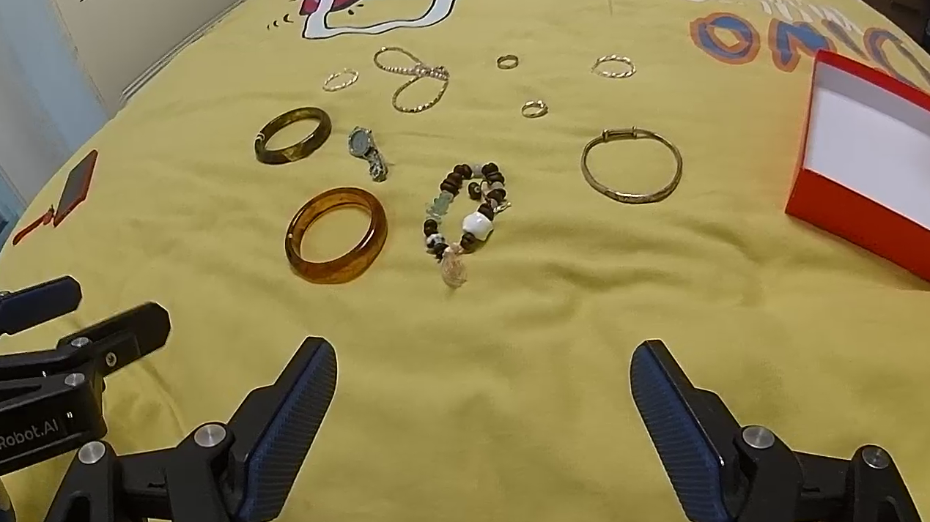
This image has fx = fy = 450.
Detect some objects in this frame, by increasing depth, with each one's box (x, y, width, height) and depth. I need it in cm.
amber bangle: [285, 187, 103, 97], 26.8 cm
beaded bracelet: [423, 163, 86, 125], 29.6 cm
amber bangle: [254, 107, 77, 58], 36.0 cm

